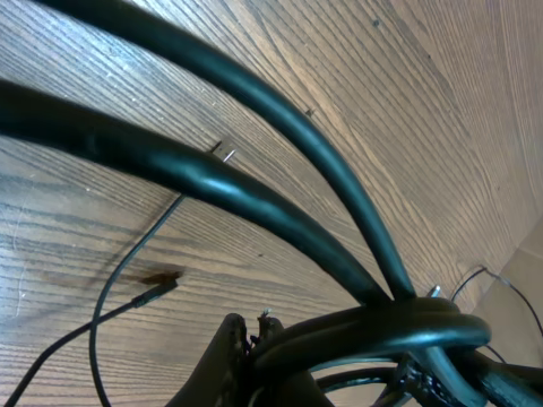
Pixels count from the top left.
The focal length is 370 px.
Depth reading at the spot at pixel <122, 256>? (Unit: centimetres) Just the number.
26.6
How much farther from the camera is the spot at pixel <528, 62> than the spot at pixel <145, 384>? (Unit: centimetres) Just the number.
17.0
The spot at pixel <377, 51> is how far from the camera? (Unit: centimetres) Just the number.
33.1
